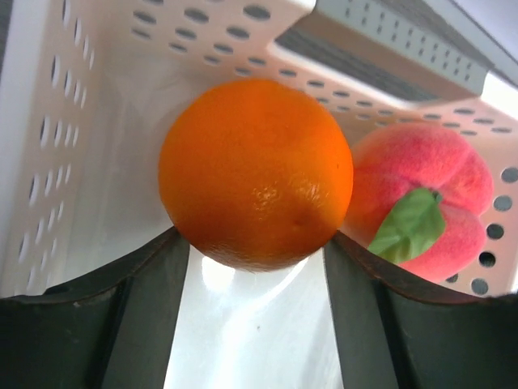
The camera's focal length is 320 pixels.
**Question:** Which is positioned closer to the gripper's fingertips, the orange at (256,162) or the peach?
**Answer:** the orange

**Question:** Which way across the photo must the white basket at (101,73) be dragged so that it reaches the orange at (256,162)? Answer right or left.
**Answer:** right

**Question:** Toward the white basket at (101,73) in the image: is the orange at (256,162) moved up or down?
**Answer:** up

